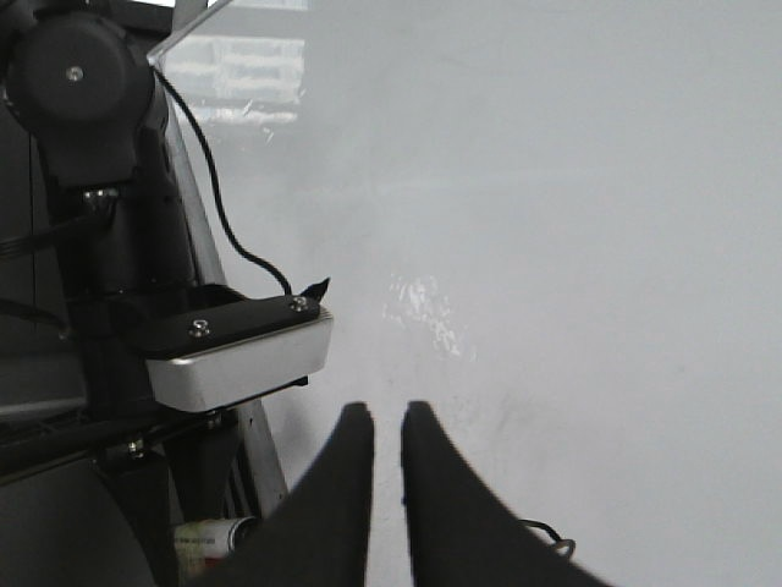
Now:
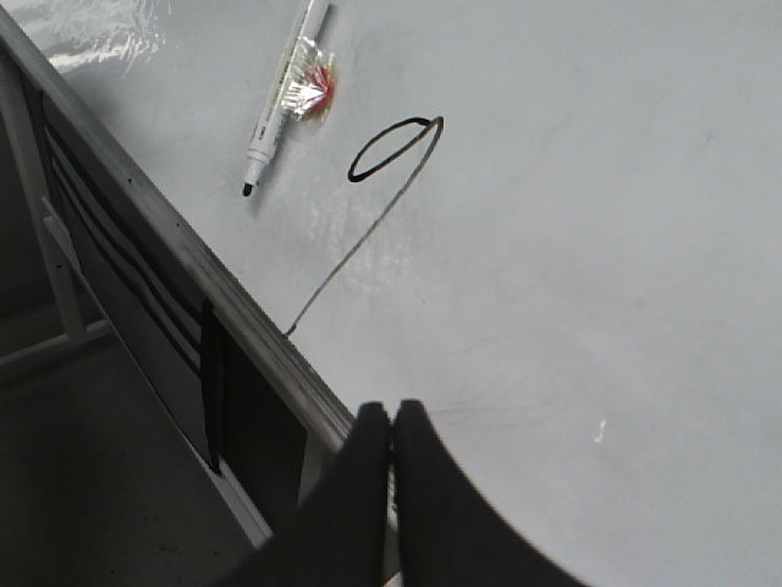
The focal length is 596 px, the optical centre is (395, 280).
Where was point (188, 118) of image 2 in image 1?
[328, 385]
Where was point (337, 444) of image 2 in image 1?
out of view
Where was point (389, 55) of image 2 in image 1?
[542, 437]
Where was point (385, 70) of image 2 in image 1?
[534, 451]
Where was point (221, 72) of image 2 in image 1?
[372, 356]
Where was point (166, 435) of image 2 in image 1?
hidden
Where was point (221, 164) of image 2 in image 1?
hidden
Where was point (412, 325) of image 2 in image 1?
out of view
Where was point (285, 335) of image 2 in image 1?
out of view
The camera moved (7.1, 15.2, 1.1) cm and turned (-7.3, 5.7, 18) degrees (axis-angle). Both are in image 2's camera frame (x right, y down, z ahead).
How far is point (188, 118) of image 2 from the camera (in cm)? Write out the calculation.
Same point in image 1: (328, 385)
Lens distortion: small
With the camera's turn undone = (328, 385) rotated by (7.3, -5.7, -18) degrees = (294, 335)
Parallax in y = 335 - 118 = 217 px
Pixels from centre = 335 - 280 = 55 px
Depth = (focal length * move down - pixels from centre * move ahead) / parallax = (596 * 15.2 - 55 * 1.1) / 217 = (9059.2 - 60.5) / 217 = 8998.7 / 217 = 41.5 cm
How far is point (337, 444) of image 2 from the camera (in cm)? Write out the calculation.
Same point in image 1: out of view, so can't triangulate
Depth by eye ≈ 29.7 cm
